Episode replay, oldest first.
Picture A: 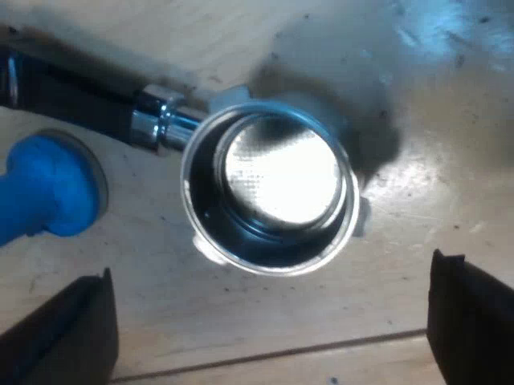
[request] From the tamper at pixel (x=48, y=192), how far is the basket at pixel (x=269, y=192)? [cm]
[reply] Approx. 10.5 centimetres.
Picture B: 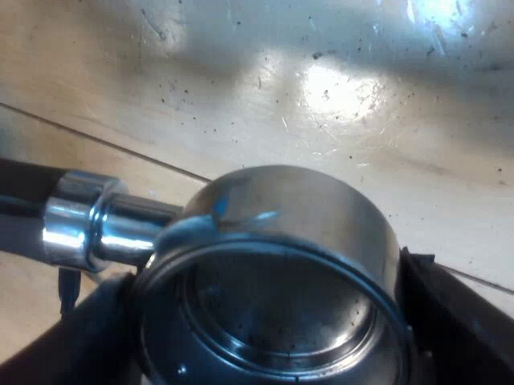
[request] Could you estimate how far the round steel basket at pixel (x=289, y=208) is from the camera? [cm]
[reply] Approx. 10.1 centimetres.
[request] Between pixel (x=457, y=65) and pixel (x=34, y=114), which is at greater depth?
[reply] Pixel (x=34, y=114).
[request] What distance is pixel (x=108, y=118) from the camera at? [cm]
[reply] Approx. 28.8 centimetres.
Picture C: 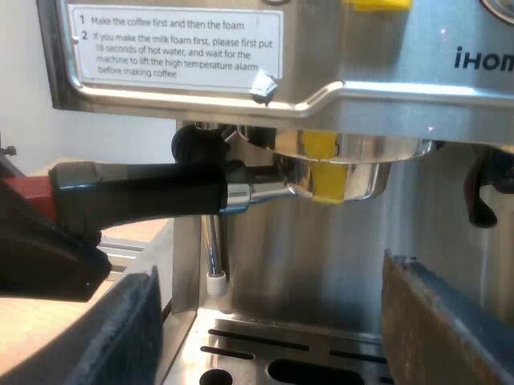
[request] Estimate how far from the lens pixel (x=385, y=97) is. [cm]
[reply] Approx. 15.6 centimetres.
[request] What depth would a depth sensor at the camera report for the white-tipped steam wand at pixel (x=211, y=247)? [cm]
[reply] Approx. 31.4 centimetres.
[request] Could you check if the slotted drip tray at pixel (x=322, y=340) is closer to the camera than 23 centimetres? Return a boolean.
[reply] False
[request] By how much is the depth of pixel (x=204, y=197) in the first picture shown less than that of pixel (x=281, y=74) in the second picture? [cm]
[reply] 6.1 centimetres.
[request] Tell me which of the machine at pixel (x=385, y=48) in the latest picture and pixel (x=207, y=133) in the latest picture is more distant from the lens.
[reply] Pixel (x=207, y=133) in the latest picture.
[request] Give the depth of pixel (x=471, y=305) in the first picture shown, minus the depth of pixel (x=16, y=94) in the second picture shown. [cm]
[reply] -22.4 centimetres.
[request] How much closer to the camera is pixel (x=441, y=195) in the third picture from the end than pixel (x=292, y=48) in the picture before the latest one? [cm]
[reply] 4.9 centimetres.
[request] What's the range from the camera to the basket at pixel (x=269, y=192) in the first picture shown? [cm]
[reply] Approx. 17.7 centimetres.
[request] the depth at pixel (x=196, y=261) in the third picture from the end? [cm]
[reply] Approx. 23.1 centimetres.
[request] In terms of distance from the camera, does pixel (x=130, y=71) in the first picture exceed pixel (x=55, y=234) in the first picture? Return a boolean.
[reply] False
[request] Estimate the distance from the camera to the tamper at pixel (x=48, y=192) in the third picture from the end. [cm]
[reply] Approx. 21.8 centimetres.
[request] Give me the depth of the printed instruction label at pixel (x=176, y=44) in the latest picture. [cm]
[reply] Approx. 15.9 centimetres.
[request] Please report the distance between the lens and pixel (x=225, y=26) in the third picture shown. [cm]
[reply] Approx. 15.5 centimetres.
